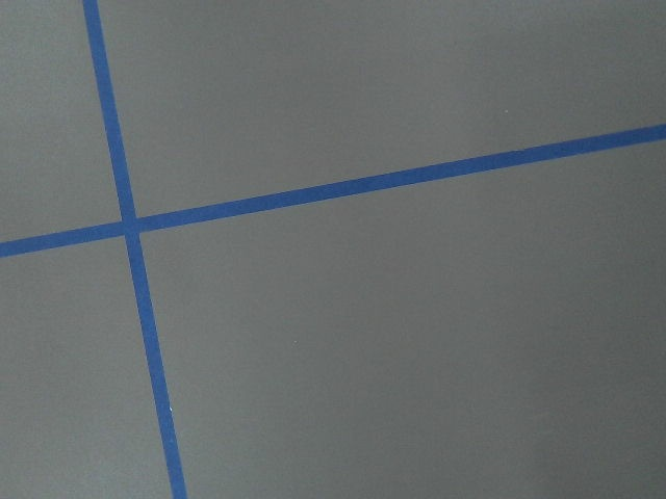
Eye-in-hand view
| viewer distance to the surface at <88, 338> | 33.6 centimetres |
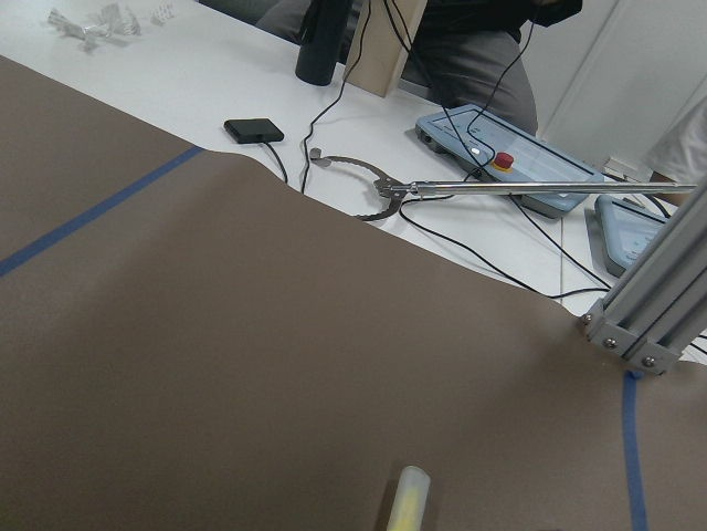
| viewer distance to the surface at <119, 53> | 81.1 centimetres |
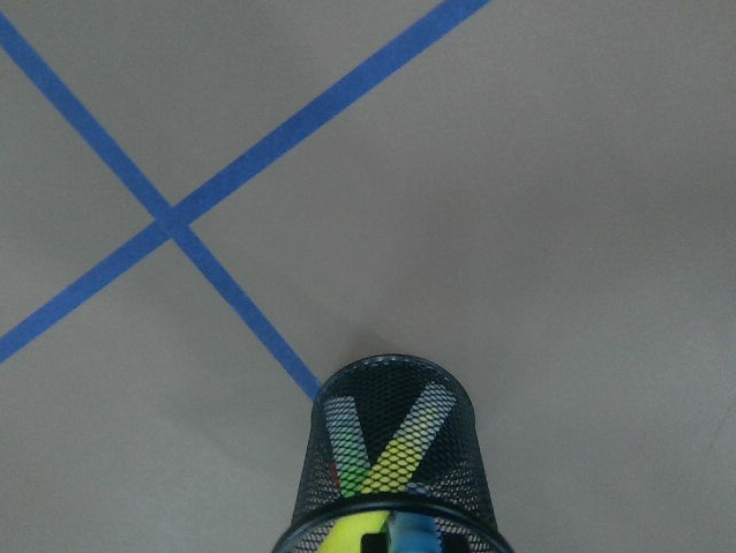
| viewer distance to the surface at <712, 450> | 26.8 centimetres |
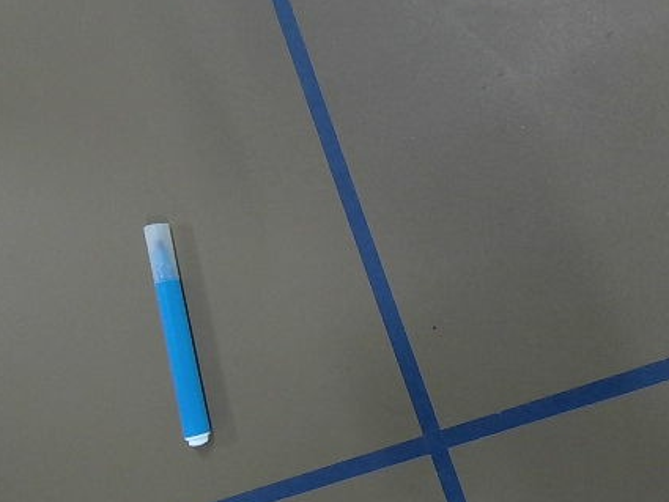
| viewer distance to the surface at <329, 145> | 41.4 centimetres |
